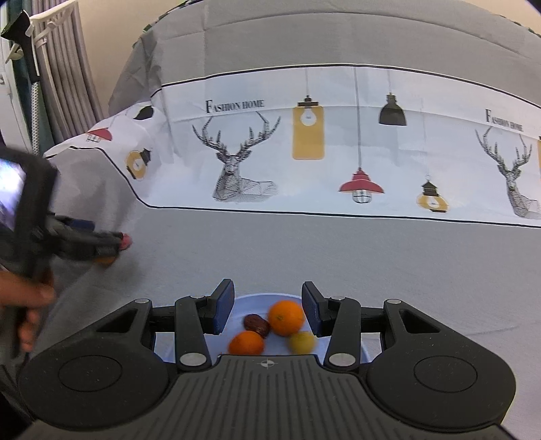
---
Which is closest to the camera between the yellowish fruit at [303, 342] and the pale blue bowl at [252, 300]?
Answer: the yellowish fruit
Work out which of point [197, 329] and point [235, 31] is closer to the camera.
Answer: point [197, 329]
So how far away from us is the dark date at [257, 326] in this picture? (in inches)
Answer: 9.7 in
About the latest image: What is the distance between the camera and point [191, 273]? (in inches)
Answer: 13.3 in
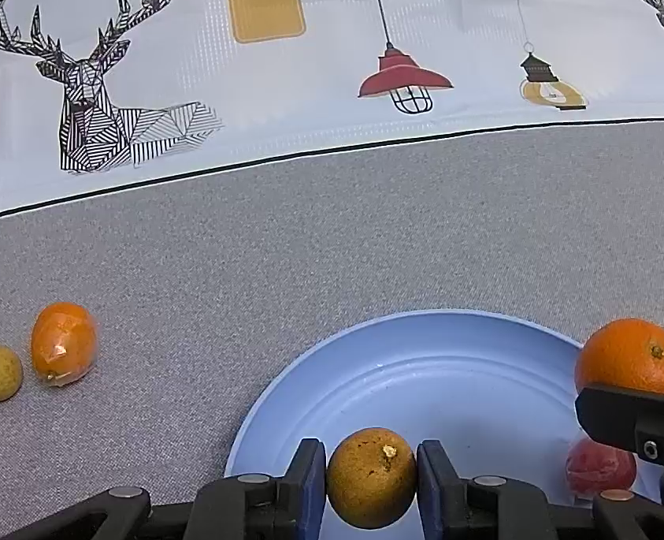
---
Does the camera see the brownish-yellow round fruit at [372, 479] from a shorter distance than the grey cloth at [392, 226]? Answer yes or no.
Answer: yes
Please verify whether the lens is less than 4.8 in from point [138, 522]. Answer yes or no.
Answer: yes
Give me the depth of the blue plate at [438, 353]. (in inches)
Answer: 10.9 in
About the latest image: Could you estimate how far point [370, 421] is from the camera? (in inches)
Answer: 10.1 in
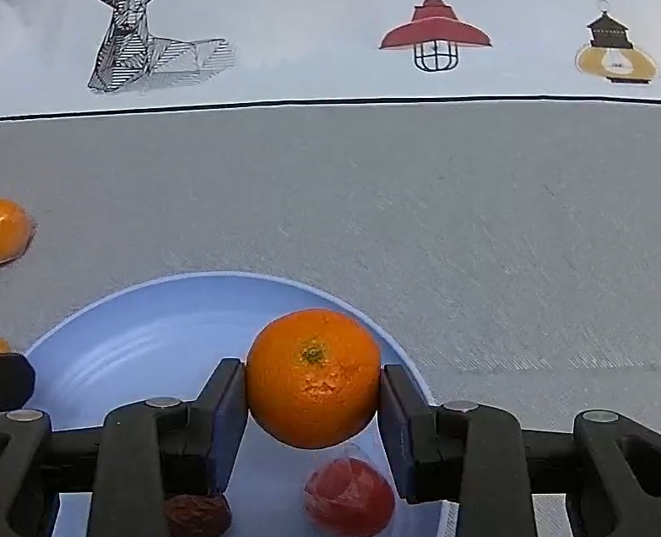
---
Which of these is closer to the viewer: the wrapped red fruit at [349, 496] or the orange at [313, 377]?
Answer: the orange
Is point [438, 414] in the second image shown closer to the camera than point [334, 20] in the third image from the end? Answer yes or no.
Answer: yes
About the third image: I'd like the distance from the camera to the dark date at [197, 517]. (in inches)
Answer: 8.7 in
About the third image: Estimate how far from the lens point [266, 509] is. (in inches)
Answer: 9.4 in
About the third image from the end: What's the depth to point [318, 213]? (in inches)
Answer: 16.0 in
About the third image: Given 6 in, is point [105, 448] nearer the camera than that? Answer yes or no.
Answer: yes
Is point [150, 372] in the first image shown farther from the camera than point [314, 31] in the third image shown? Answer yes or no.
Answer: no
